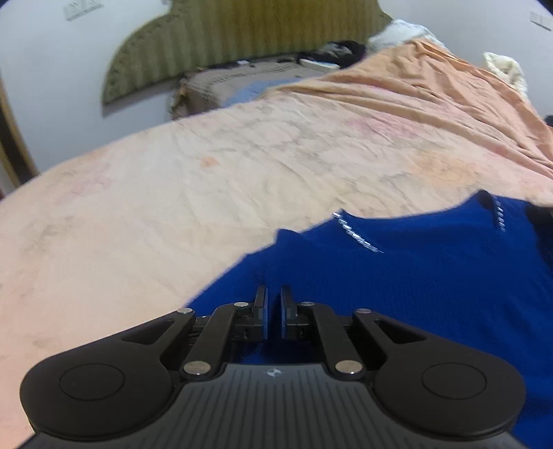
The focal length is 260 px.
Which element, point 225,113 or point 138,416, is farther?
point 225,113

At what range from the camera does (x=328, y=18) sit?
1129 mm

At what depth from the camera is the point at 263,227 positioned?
23.0 cm

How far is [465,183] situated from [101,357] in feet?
1.176

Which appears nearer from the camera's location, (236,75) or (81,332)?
(81,332)

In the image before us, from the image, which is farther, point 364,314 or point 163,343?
point 364,314

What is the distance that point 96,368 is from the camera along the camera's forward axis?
5.1cm

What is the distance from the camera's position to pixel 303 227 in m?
0.227

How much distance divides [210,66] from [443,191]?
119.2cm

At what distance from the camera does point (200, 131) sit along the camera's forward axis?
1.301 ft

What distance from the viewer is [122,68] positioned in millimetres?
827

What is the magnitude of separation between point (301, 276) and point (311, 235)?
5.4 cm

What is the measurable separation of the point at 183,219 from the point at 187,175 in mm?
80

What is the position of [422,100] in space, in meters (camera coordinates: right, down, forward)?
(0.286, -0.248, 0.390)

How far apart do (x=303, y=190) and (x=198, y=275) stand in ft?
0.441

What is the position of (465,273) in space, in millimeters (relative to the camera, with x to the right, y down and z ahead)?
(161, 36, 171)

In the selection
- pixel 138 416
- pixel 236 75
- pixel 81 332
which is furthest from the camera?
pixel 236 75

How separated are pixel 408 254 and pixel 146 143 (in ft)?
1.376

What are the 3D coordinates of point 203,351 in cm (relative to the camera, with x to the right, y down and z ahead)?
(-2.0, 3.5, 6.7)

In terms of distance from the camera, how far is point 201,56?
0.987 metres

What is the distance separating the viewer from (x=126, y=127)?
3.380 feet

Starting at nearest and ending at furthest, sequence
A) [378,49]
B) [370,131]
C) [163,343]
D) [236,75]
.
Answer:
[163,343]
[370,131]
[378,49]
[236,75]

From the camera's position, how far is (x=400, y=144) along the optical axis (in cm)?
32.0
